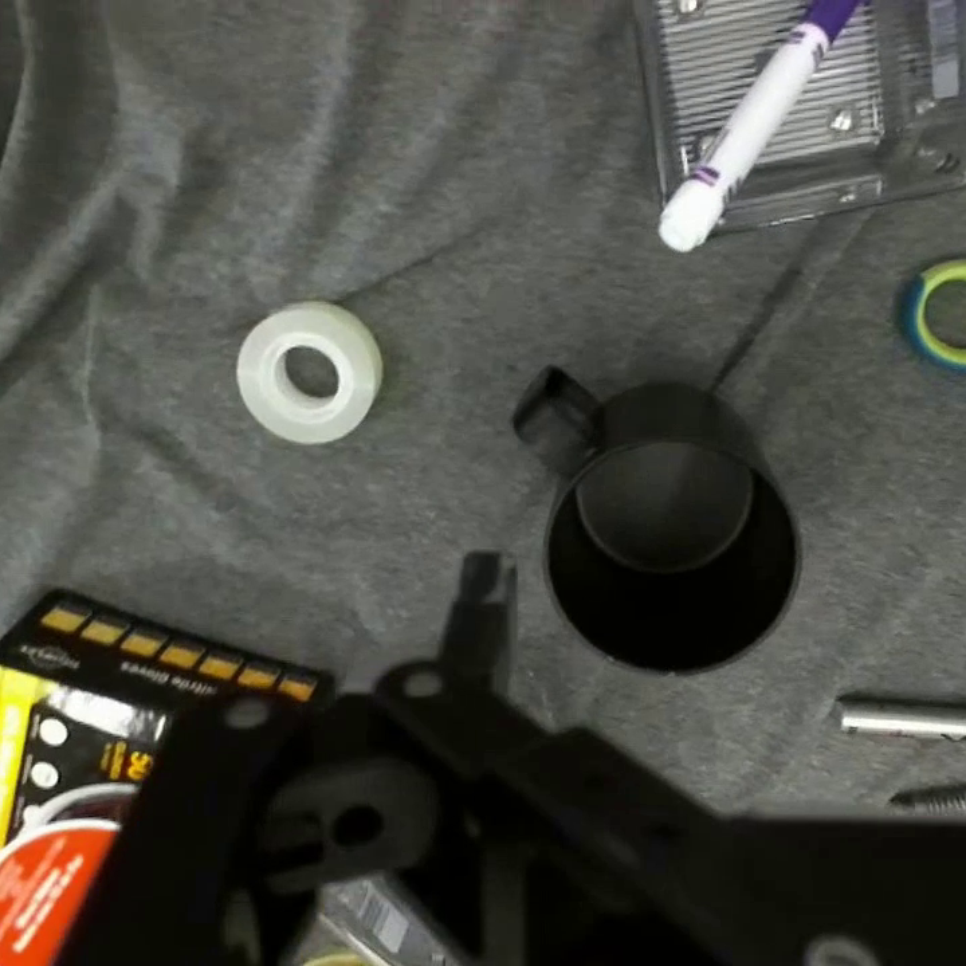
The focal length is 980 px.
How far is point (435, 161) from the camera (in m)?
0.380
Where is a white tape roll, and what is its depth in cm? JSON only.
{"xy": [319, 326], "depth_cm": 38.4}
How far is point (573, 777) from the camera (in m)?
0.091
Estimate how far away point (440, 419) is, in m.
0.414
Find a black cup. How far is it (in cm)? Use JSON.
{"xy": [672, 541], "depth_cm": 40.5}
